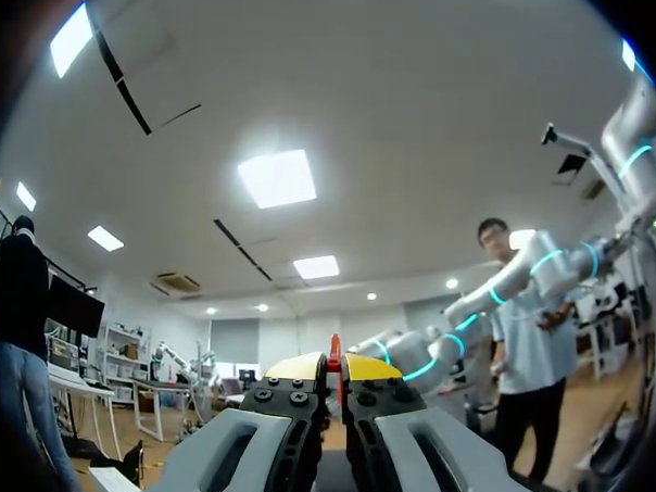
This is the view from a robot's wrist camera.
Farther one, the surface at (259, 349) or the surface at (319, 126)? The surface at (259, 349) is the farther one.
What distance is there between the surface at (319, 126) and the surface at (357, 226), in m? My estimate is 1.39 m.
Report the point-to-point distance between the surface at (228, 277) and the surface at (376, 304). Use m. Around 3.25 m.
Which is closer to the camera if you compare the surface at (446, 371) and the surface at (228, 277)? The surface at (446, 371), I think.
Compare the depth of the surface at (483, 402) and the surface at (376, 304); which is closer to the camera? The surface at (483, 402) is closer.
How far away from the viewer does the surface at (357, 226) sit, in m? Roughly 2.71 m from the viewpoint.
